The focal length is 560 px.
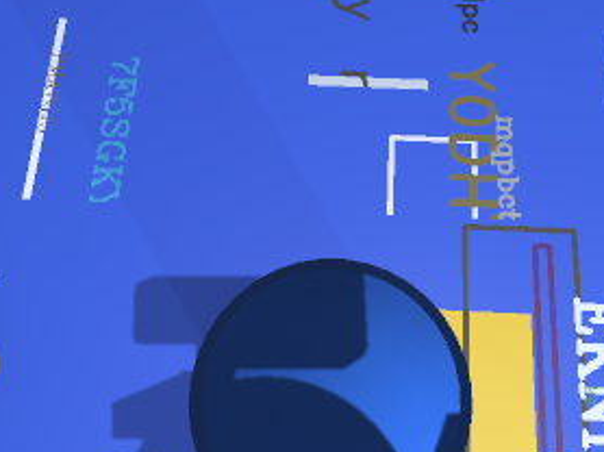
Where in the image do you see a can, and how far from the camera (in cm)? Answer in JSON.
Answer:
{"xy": [331, 403], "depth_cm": 14.1}

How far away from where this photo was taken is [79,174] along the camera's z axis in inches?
11.33

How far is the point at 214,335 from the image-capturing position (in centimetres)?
15.0

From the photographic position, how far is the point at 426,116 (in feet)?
0.935

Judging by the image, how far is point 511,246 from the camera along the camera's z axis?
0.857 ft

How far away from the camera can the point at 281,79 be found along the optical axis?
0.974 feet

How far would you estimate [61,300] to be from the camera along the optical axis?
26.9 cm
